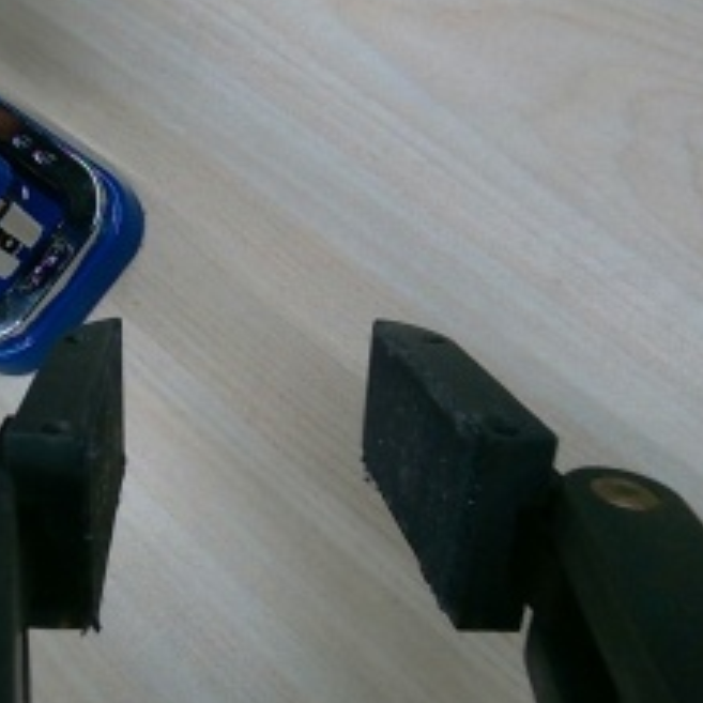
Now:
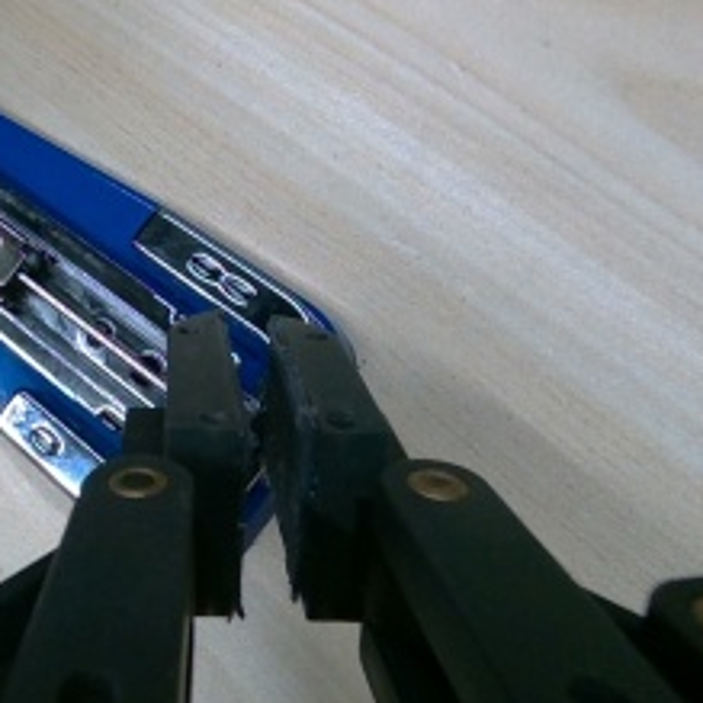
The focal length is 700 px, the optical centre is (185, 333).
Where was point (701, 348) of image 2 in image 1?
[374, 186]
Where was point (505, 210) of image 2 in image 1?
[249, 96]
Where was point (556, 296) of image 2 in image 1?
[281, 156]
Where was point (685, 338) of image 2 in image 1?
[365, 180]
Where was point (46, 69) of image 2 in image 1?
out of view
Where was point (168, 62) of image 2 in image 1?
out of view
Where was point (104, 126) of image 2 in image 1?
out of view
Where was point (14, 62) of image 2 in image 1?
out of view
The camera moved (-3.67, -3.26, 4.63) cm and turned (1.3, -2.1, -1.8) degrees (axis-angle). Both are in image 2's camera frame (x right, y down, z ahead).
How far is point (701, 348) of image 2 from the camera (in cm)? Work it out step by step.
Same point in image 1: (374, 186)
Lens distortion: small
With the camera's turn undone = (374, 186) rotated by (-1.3, 2.1, 1.8) degrees = (405, 207)
Disparity in x = 405 - 701 = -296 px
Pixels from centre = 405 - 185 = 220 px
Depth = (focal length * move right - pixels from centre * move ahead) / disparity = (700 * (-3.67) - 220 * 4.63) / (-296) = (-2569 - 1018.6) / (-296) = -3587.6 / (-296) = 12.1 cm
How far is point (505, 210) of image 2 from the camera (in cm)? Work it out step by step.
Same point in image 1: (249, 96)
Lens distortion: small
With the camera's turn undone = (249, 96) rotated by (-1.3, 2.1, 1.8) degrees = (282, 115)
Disparity in x = 282 - 505 = -223 px
Pixels from centre = 282 - 185 = 97 px
Depth = (focal length * move right - pixels from centre * move ahead) / disparity = (700 * (-3.67) - 97 * 4.63) / (-223) = (-2569 - 449.11) / (-223) = -3018.11 / (-223) = 13.5 cm
